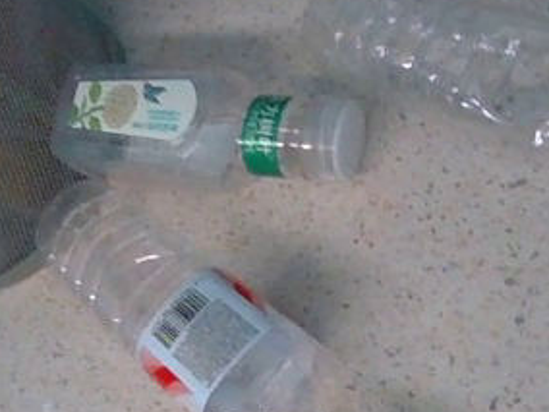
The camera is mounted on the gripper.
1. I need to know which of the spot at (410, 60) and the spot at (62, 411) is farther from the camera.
the spot at (62, 411)
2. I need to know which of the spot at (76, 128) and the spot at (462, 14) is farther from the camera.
the spot at (76, 128)
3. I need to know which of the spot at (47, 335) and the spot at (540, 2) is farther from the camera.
the spot at (47, 335)
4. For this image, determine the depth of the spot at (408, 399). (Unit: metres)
about 0.331 m
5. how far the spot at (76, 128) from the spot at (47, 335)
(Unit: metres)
about 0.133 m
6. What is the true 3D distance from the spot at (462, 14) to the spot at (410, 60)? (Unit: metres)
about 0.026 m
